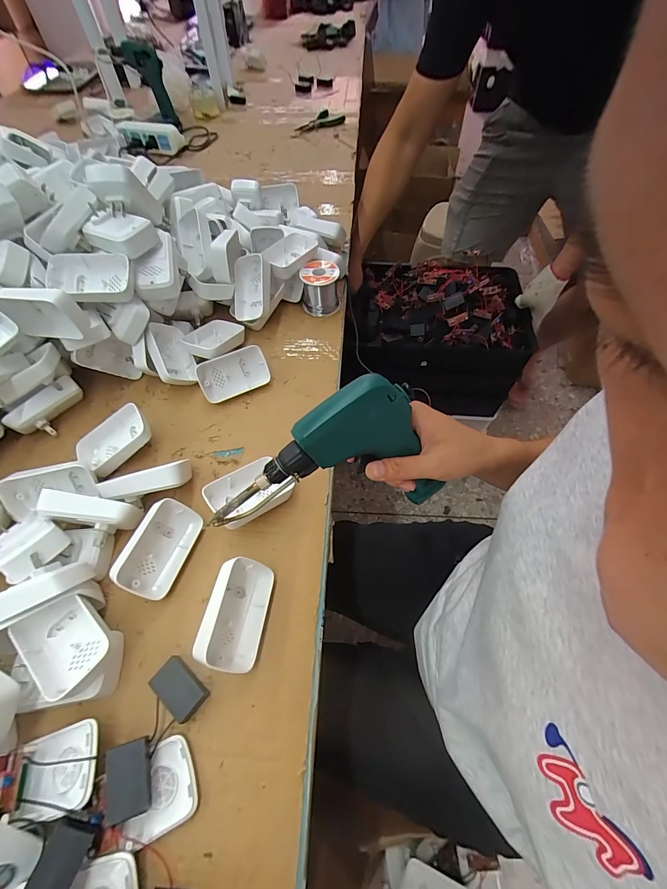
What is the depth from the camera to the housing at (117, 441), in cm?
46.0
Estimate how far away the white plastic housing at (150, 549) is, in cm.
39.1
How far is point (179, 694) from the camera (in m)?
0.326
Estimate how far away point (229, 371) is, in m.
0.504
